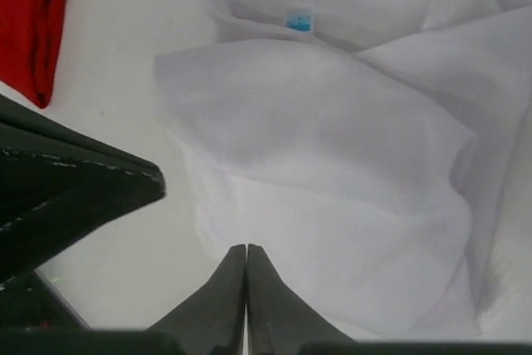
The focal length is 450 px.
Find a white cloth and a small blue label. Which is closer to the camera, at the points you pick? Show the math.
White cloth: pixel (349, 144), depth ≈ 25.2 cm
Small blue label: pixel (299, 21), depth ≈ 30.8 cm
Depths: 25.2 < 30.8
Answer: white cloth
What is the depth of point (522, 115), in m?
0.248
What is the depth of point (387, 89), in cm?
25.8
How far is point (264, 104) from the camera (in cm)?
27.8
